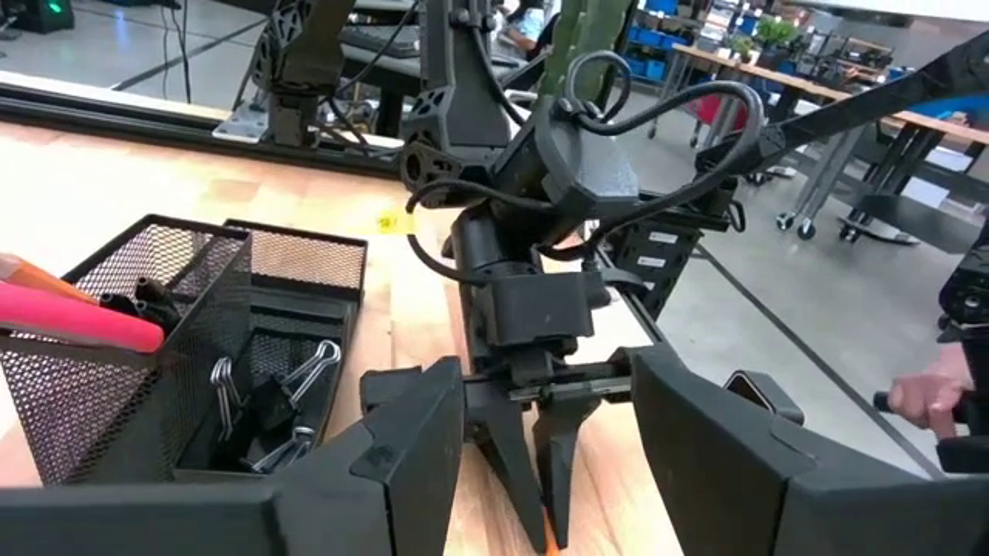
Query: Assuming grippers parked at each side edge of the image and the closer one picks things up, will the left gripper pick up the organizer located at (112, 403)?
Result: yes
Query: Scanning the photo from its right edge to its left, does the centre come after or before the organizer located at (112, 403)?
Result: before
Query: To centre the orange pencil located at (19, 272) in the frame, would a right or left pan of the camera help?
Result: left
